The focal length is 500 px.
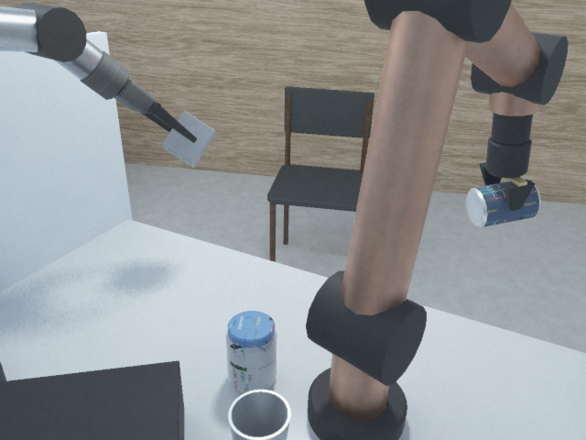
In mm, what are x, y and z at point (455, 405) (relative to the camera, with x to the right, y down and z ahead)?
(235, 268, 716)

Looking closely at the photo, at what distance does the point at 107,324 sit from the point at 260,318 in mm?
301

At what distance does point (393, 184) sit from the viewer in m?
0.52

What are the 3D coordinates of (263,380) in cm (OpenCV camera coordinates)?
(-4.2, 22.9, 71.6)

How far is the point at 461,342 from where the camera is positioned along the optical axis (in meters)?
0.83

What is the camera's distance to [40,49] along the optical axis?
2.270ft

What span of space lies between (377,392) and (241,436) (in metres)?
0.19

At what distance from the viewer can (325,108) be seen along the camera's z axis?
237.1 centimetres

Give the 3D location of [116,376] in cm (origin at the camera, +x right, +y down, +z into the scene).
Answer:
(-21.8, 19.4, 62.8)

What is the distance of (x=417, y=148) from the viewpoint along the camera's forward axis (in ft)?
1.66

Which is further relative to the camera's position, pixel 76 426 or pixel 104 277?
pixel 104 277

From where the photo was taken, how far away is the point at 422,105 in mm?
489

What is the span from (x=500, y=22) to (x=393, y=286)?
0.29 meters

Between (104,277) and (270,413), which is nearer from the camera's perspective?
(270,413)

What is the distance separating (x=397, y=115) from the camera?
1.636ft

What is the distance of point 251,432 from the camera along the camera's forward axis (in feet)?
1.99

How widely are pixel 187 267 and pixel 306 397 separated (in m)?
0.41

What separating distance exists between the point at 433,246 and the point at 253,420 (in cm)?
232.0

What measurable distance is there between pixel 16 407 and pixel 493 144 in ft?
2.58

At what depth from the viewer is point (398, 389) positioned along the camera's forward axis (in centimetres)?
69.5
